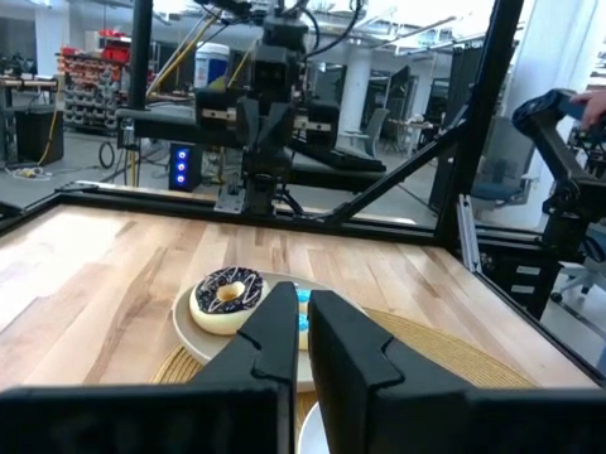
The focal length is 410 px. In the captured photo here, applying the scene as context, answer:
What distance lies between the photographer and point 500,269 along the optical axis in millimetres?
958

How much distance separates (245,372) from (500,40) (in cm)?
73.2

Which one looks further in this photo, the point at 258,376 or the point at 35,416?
the point at 258,376

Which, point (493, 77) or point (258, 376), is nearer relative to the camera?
point (258, 376)

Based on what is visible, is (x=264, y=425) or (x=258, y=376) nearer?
(x=264, y=425)

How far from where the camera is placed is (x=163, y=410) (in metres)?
0.033

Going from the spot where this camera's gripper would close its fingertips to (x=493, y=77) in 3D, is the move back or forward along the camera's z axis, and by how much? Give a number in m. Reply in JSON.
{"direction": "forward", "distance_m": 0.557}

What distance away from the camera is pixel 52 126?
142.76 inches

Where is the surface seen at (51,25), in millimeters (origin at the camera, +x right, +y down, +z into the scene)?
(-2679, -2145, 4124)

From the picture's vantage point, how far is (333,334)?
77 millimetres

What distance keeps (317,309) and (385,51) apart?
173.31 inches

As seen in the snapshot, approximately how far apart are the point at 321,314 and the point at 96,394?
5.7 cm

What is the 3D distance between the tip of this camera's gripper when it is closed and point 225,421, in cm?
7.6

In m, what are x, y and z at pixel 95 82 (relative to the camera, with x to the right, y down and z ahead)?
(-2.156, -1.501, 4.071)

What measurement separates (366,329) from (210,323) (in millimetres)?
313

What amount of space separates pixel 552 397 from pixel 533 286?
106.3 centimetres

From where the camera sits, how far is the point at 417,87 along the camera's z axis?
418.0cm

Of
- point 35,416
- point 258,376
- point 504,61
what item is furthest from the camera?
point 504,61

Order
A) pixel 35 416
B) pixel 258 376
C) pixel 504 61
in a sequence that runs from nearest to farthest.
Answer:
1. pixel 35 416
2. pixel 258 376
3. pixel 504 61

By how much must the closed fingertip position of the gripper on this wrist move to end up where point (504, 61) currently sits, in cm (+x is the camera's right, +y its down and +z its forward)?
(30.9, -27.7, 54.7)

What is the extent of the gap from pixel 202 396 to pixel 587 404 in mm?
33

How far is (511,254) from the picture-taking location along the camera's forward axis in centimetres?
94.2

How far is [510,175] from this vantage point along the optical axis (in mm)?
3671

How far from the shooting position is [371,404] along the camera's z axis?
0.196ft

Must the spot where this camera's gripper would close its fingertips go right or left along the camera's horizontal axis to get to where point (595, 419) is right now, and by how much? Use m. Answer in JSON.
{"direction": "right", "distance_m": 0.024}

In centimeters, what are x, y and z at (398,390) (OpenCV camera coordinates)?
(1.3, 2.2, 5.7)

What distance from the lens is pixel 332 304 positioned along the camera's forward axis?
0.298ft
